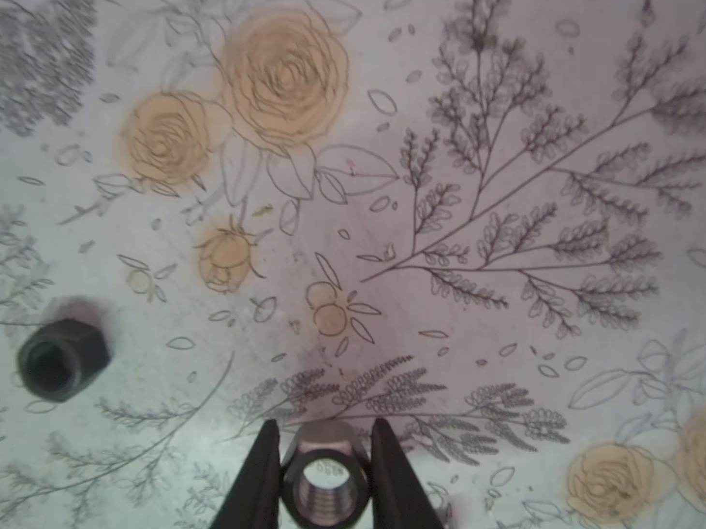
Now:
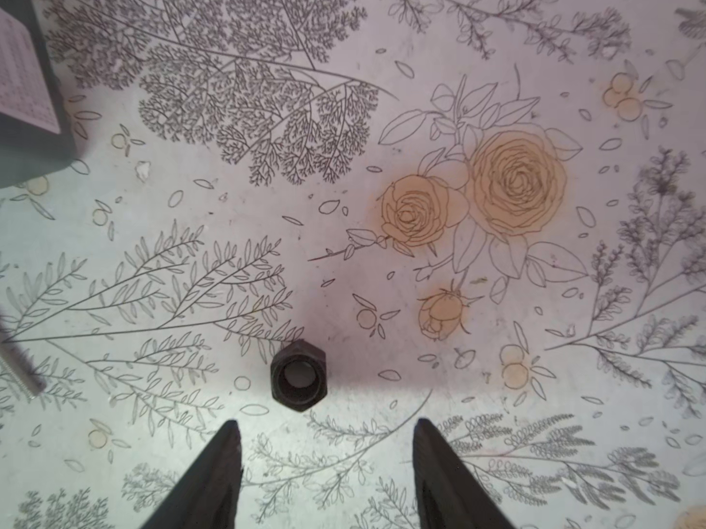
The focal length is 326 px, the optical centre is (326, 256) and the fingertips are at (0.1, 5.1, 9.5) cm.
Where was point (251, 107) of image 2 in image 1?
out of view
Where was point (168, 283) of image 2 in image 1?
out of view
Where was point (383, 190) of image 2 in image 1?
[126, 121]
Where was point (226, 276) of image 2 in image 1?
out of view
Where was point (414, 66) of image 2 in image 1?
out of view
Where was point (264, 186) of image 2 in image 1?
out of view
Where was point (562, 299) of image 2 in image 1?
[371, 215]
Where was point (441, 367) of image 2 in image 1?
[239, 324]
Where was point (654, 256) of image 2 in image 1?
[483, 135]
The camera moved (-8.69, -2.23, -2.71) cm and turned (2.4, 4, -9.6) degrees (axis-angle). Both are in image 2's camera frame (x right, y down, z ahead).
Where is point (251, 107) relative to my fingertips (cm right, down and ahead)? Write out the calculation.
In image 1: out of view, so can't triangulate
Estimated depth ≈ 12.7 cm
Right of the camera ≈ -3.0 cm
Down from the camera ≈ -5.4 cm
Offset = (right, down, depth) - fingertips = (-3.0, -5.4, 12.7) - (0.1, 5.1, 9.5) = (-3.1, -10.5, 3.2) cm
Is that point where the fingertips would close? no
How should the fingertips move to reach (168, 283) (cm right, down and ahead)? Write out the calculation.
In image 1: out of view, so can't triangulate
Estimated depth ≈ 13.0 cm
Right of the camera = (x - centre x) × depth / focal length = (168 - 326) × 13.0 / 326 = -6.3 cm
Down from the camera = (y - centre y) × depth / focal length = (283 - 256) × 13.0 / 326 = 1.1 cm
Offset = (right, down, depth) - fingertips = (-6.3, 1.1, 13.0) - (0.1, 5.1, 9.5) = (-6.4, -4.0, 3.5) cm
Is that point where the fingertips would close? no
